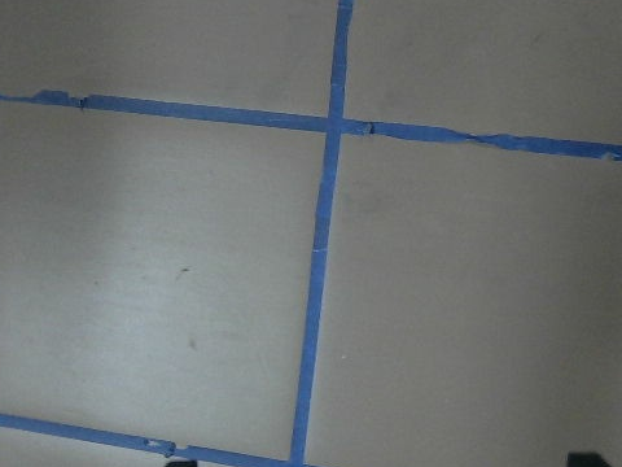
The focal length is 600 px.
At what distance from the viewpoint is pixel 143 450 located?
44.0 centimetres

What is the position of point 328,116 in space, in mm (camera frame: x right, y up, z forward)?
(12, 79, 408)

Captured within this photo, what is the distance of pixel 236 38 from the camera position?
1.364ft

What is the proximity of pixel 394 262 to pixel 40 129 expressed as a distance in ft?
0.883

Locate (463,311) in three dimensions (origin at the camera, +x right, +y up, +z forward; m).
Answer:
(0.102, -0.053, 0.399)

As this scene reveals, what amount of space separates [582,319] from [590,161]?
0.103m

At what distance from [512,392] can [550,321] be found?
0.054 m

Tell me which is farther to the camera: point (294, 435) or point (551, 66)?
point (294, 435)

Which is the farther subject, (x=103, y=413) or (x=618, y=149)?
(x=103, y=413)

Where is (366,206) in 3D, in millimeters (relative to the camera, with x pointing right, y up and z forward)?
(37, 18, 406)

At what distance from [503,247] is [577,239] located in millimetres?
47

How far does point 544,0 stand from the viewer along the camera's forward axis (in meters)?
0.382

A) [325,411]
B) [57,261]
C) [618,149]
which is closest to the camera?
[618,149]

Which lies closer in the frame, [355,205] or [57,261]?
[355,205]

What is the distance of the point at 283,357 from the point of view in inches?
16.55

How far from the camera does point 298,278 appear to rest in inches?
16.38

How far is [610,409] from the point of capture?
38.6 centimetres

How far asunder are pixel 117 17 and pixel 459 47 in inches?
9.26

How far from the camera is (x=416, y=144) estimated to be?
399 millimetres

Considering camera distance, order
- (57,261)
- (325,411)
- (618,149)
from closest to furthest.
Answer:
(618,149)
(325,411)
(57,261)

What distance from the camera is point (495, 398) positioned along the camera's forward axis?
398 millimetres

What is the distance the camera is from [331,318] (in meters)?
0.414

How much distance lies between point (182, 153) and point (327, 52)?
121mm
